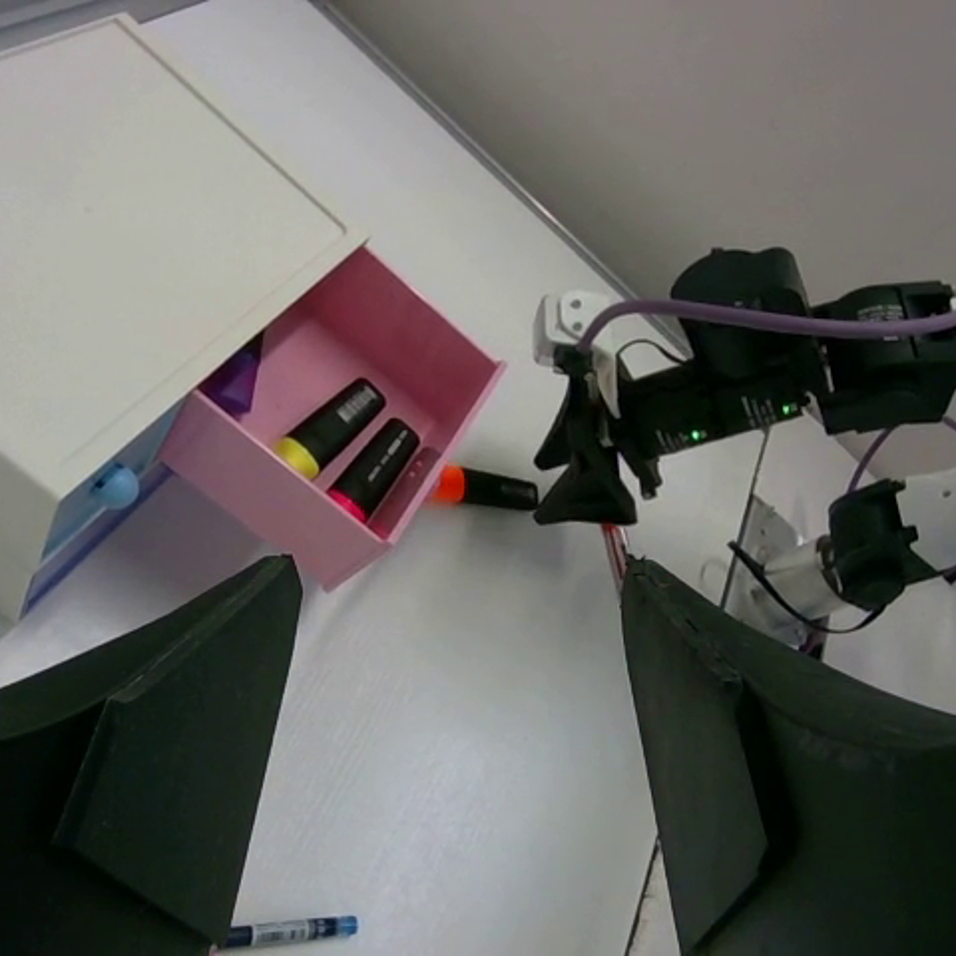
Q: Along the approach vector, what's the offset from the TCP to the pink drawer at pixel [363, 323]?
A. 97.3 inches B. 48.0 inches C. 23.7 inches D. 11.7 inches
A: D
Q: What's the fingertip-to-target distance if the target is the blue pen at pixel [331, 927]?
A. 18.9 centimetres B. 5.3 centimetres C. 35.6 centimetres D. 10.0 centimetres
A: C
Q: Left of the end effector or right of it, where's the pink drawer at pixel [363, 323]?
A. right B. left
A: B
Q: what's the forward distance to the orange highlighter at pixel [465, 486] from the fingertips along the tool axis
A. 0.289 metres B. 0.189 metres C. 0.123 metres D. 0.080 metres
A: A
